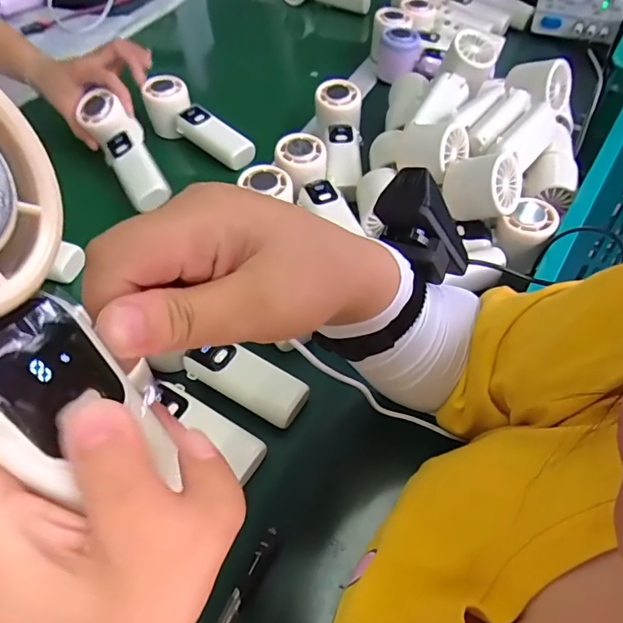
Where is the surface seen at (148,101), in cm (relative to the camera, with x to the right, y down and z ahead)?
(-20.2, -25.7, 65.4)

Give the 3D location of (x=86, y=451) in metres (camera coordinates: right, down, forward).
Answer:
(-0.055, 0.036, 0.117)

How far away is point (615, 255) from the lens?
2.522 ft

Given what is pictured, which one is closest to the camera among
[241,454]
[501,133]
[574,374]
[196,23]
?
[574,374]

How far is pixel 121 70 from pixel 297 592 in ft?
2.03

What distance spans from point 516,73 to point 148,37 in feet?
2.64

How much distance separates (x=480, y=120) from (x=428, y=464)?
14.60 inches

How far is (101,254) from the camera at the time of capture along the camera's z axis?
0.512 ft

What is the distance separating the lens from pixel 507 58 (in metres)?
0.82

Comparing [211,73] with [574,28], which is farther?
[211,73]

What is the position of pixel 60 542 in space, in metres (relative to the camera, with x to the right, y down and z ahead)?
(-0.066, 0.062, 0.121)

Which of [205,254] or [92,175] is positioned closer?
[205,254]

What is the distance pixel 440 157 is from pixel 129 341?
395 millimetres

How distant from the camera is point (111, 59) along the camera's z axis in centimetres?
61.4

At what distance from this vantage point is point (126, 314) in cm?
15.2

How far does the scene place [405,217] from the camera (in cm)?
25.4

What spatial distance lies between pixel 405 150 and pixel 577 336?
32.8cm

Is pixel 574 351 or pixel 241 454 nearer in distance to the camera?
pixel 574 351

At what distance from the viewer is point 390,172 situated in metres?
0.50

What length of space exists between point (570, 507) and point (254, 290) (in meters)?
0.16

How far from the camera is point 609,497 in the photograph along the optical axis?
0.18 meters

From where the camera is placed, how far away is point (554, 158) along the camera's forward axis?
509 millimetres

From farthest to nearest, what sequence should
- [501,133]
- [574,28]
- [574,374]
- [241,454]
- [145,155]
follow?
[574,28] → [145,155] → [501,133] → [241,454] → [574,374]
